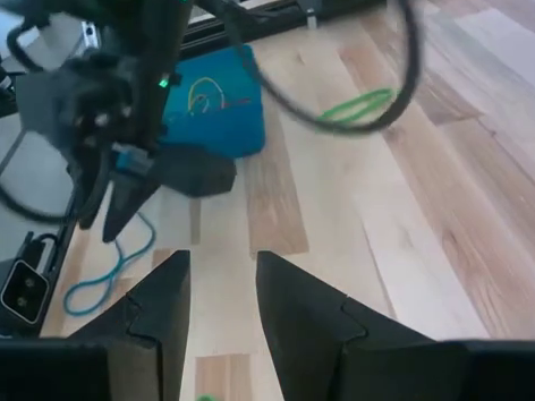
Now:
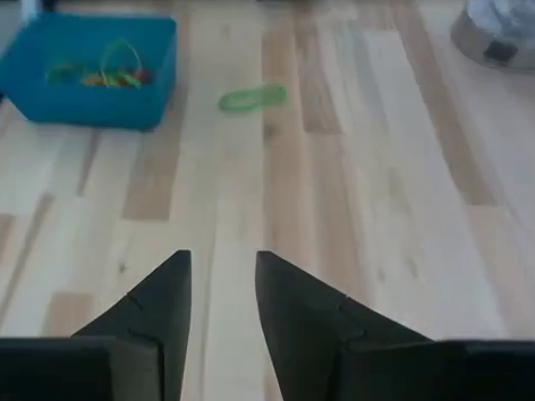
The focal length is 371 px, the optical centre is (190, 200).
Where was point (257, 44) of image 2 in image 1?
[338, 61]
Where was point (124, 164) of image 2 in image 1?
[235, 202]
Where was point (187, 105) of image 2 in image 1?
[285, 132]
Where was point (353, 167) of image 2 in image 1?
[517, 144]
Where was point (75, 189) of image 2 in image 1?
[189, 238]
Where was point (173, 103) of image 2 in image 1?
[269, 133]
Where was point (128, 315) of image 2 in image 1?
on the gripper
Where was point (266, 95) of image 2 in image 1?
[371, 101]
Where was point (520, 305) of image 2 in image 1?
out of view
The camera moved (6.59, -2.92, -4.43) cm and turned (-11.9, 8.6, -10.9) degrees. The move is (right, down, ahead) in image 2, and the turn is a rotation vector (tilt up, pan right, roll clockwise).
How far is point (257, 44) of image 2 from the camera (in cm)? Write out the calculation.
Same point in image 1: (338, 61)
Lens distortion: small
Without the rotation = (338, 61) rotated by (11.9, -8.6, 10.9) degrees = (319, 4)
Disparity in x = 319 - 257 = 62 px
Pixels from centre = 319 - 190 = 129 px
Depth = (focal length * move right - pixels from centre * move ahead) / disparity = (371 * 6.59 - 129 * (-4.43)) / 62 = (2444.89 - (-571.47)) / 62 = 3016.36 / 62 = 48.7 cm
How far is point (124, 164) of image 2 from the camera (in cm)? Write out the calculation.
Same point in image 1: (235, 202)
Lens distortion: small
Without the rotation = (235, 202) rotated by (11.9, -8.6, 10.9) degrees = (186, 128)
Disparity in x = 186 - 124 = 62 px
Pixels from centre = 186 - 190 = -4 px
Depth = (focal length * move right - pixels from centre * move ahead) / disparity = (371 * 6.59 - (-4) * (-4.43)) / 62 = (2444.89 - 17.72) / 62 = 2427.17 / 62 = 39.1 cm
